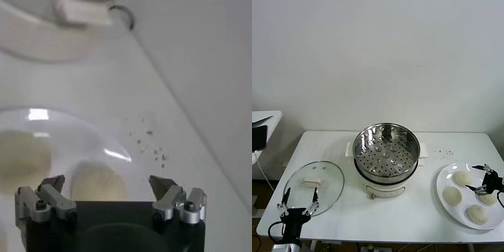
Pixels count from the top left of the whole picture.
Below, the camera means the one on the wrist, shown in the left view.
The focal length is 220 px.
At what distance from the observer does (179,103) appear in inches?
19.56

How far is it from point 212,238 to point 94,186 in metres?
0.230

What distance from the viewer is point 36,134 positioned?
294 mm

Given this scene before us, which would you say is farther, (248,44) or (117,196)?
(248,44)

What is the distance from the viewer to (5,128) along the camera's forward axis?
10.63 inches

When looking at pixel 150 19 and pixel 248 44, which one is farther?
pixel 150 19

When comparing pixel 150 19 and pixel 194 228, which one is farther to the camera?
pixel 150 19

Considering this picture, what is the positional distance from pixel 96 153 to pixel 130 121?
0.334ft

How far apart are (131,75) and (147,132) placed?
0.407 feet

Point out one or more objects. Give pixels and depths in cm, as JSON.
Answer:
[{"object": "baozi", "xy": [98, 181], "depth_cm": 32.4}]

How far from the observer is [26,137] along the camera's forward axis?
286 mm

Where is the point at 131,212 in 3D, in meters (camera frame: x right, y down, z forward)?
(0.003, 0.059, 0.154)

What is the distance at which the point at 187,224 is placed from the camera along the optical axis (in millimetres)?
153

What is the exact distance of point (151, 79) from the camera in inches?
19.01

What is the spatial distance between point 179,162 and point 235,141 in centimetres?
15.3

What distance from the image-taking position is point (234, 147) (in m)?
0.506

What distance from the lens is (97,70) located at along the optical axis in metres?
0.414

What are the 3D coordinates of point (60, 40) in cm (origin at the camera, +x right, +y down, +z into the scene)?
(-11.9, -15.5, 39.3)
